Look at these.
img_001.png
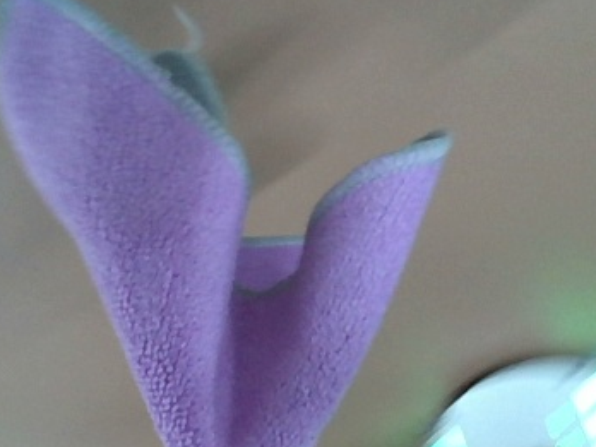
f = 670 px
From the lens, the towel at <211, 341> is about 6 inches away.
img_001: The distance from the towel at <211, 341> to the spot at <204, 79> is 10 inches.
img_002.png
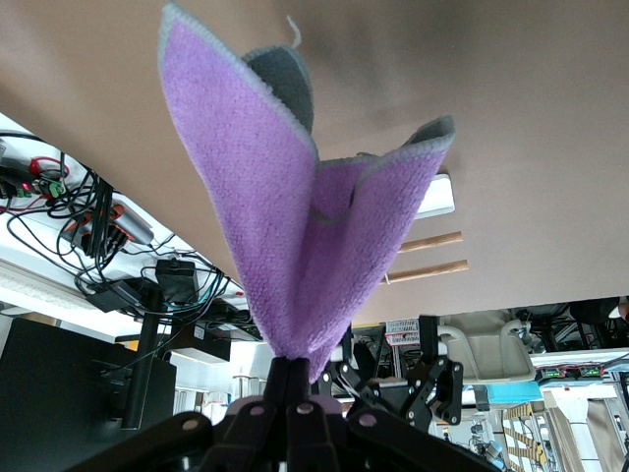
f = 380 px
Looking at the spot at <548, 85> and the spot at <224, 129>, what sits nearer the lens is the spot at <224, 129>.
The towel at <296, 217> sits 7 inches from the camera.
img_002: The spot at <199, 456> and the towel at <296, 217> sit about 4 inches from each other.
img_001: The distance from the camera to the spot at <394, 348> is 22 inches.
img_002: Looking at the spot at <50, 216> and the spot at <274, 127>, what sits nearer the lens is the spot at <274, 127>.
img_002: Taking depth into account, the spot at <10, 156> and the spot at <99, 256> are 9 inches apart.
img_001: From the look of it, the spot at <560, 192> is 19 inches from the camera.
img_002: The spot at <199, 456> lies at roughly 4 inches from the camera.
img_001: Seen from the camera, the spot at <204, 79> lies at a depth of 15 inches.
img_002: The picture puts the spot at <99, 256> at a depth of 27 inches.
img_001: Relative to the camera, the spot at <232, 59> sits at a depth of 15 inches.
